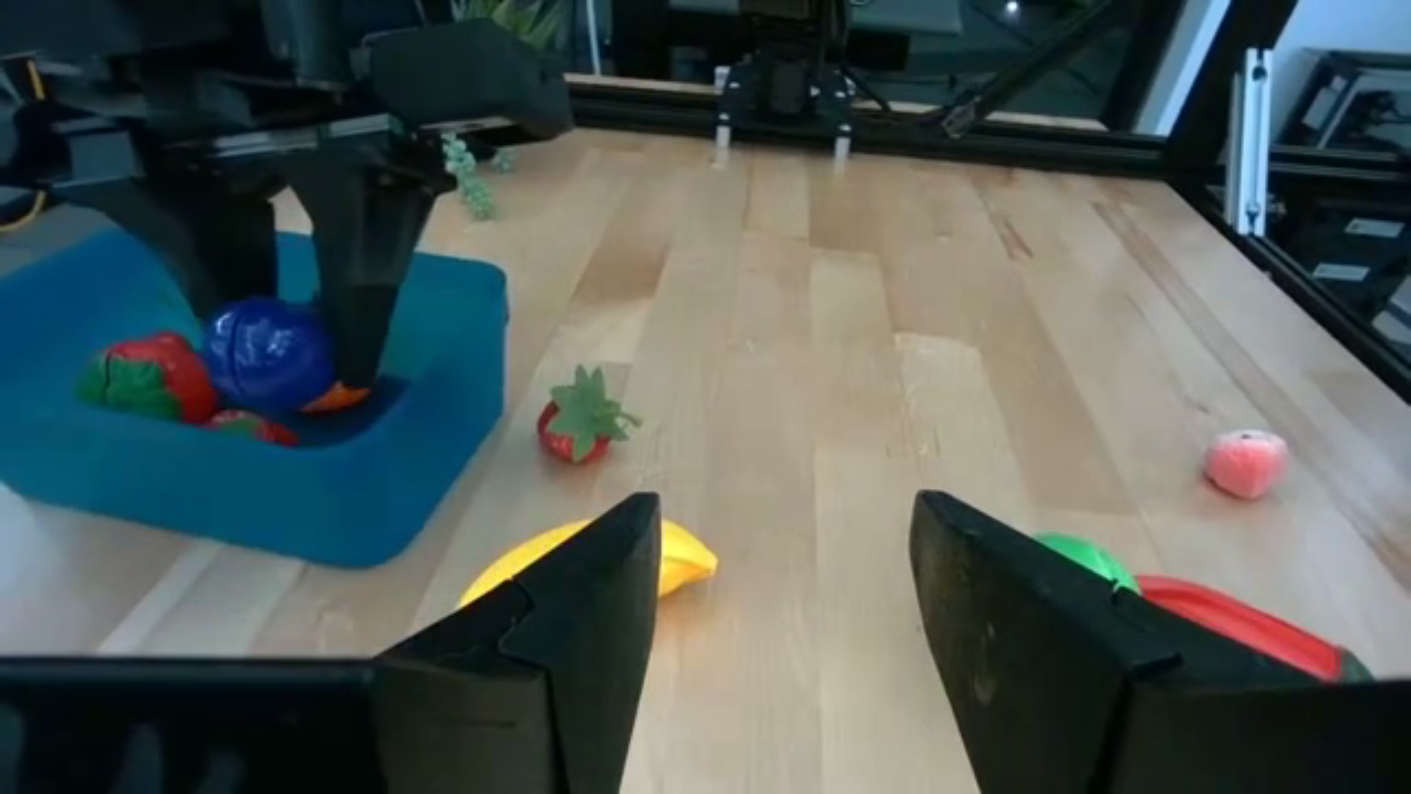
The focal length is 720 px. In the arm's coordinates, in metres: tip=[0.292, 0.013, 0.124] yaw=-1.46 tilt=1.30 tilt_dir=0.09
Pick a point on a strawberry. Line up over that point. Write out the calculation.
Strawberry: at (153, 376)
Going straight down, the gripper lands: below the picture
Error right in the picture ~ -0.226 m
Error up in the picture ~ 0.156 m
Picture right, in the arm's axes = (cos(yaw), sin(yaw)) = (cos(-1.46), sin(-1.46)) = (0.111, -0.994)
Picture up, in the arm's axes = (-sin(yaw), cos(yaw)) = (0.994, 0.111)
Move = error right * picture right + error up * picture up = -0.226 * (0.111, -0.994) + 0.156 * (0.994, 0.111) = (0.130, 0.242) m
Goal = tip + move = (0.292, 0.013) + (0.130, 0.242) = (0.422, 0.255) m
Length of the move = sqrt(0.130**2 + 0.242**2) = 0.275 m
Lined up to begin with (within 0.02 m)? 0.275 >= 0.02, so no
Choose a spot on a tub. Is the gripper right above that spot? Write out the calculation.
Tub: at (431, 451)
Going straight down, the gripper lands: below the picture
Error right in the picture ~ -0.108 m
Error up in the picture ~ 0.127 m
Picture right, in the arm's axes = (cos(yaw), sin(yaw)) = (cos(-1.46), sin(-1.46)) = (0.111, -0.994)
Picture up, in the arm's axes = (-sin(yaw), cos(yaw)) = (0.994, 0.111)
Move = error right * picture right + error up * picture up = -0.108 * (0.111, -0.994) + 0.127 * (0.994, 0.111) = (0.114, 0.121) m
Goal = tip + move = (0.292, 0.013) + (0.114, 0.121) = (0.406, 0.134) m
Length of the move = sqrt(0.114**2 + 0.121**2) = 0.166 m
Lined up (within 0.02 m)? 0.166 >= 0.02, so no
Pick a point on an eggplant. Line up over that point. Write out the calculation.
Eggplant: at (272, 356)
Going straight down, the gripper lands: below the picture
Error right in the picture ~ -0.143 m
Error up in the picture ~ 0.107 m
Picture right, in the arm's axes = (cos(yaw), sin(yaw)) = (cos(-1.46), sin(-1.46)) = (0.111, -0.994)
Picture up, in the arm's axes = (-sin(yaw), cos(yaw)) = (0.994, 0.111)
Move = error right * picture right + error up * picture up = -0.143 * (0.111, -0.994) + 0.107 * (0.994, 0.111) = (0.090, 0.154) m
Goal = tip + move = (0.292, 0.013) + (0.090, 0.154) = (0.382, 0.167) m
Length of the move = sqrt(0.090**2 + 0.154**2) = 0.178 m
Lined up to begin with (within 0.02 m)? 0.178 >= 0.02, so no
